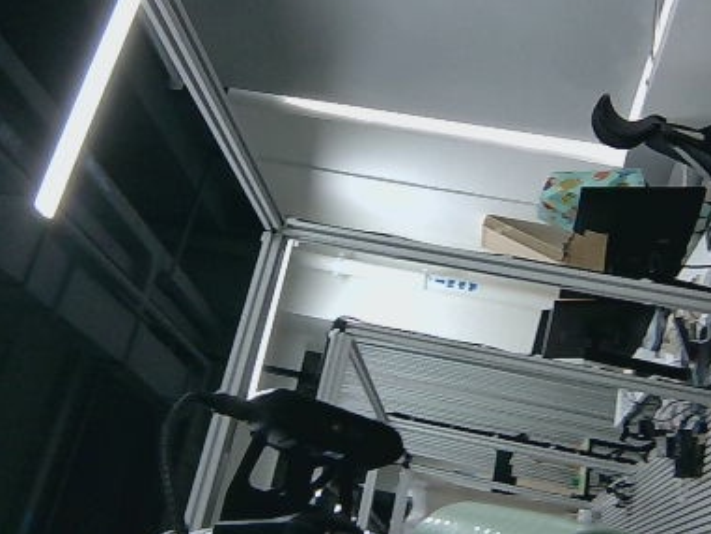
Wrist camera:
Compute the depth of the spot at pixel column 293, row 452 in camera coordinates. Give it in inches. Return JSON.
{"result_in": 18.8}
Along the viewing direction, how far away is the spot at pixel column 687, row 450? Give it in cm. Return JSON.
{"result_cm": 208.5}
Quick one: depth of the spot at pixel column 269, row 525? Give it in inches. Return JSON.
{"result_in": 13.4}
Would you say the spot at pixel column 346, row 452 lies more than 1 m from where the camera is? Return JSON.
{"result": false}
